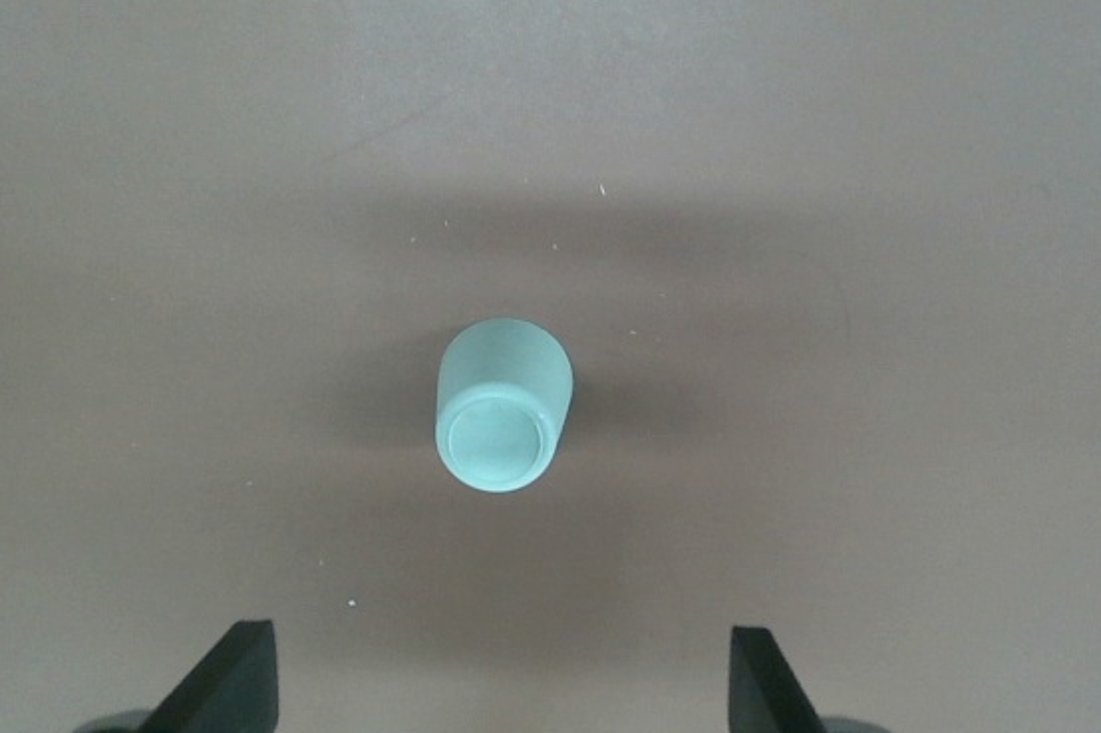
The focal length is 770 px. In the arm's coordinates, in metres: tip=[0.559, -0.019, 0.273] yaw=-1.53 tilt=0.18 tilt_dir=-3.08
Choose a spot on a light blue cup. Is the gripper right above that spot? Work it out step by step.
Light blue cup: at (505, 380)
Where the gripper would land: (533, 330)
Error right in the picture ≈ -0.012 m
Error up in the picture ≈ -0.009 m
Picture right, in the arm's axes = (cos(yaw), sin(yaw)) = (cos(-1.53), sin(-1.53)) = (0.041, -0.999)
Picture up, in the arm's axes = (-sin(yaw), cos(yaw)) = (0.999, 0.041)
Move = error right × picture right + error up × picture up = -0.012 × (0.041, -0.999) + (-0.009) × (0.999, 0.041) = (-0.009, 0.012) m
New position = tip + move = (0.559, -0.019) + (-0.009, 0.012) = (0.550, -0.007) m
Distance to move = √((-0.009)² + 0.012²) = 0.015 m
Lined up (within 0.02 m)? 0.015 < 0.02, so yes
